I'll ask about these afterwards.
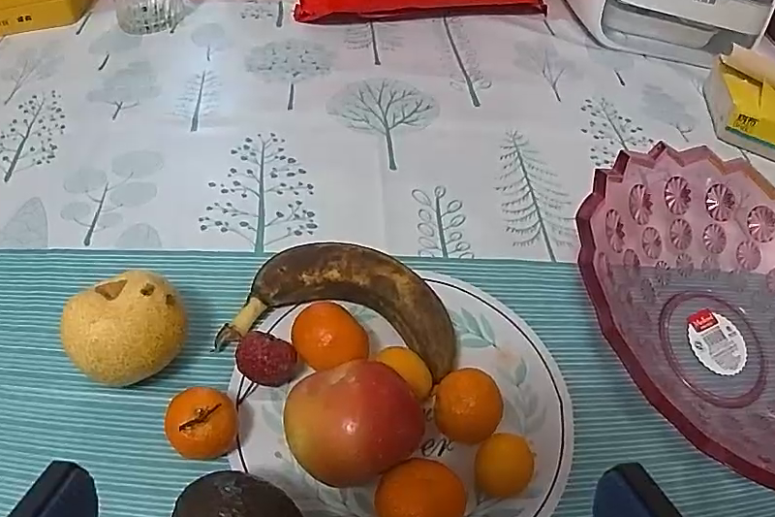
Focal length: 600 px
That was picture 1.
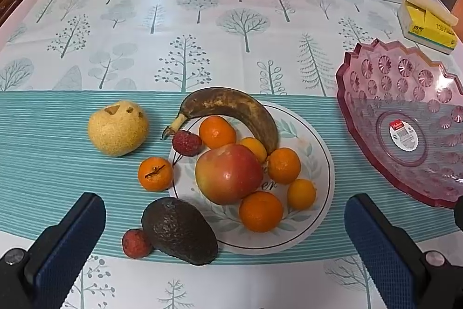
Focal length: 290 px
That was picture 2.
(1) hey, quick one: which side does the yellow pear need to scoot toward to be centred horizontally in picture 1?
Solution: Right.
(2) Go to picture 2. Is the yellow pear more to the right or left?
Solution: Left.
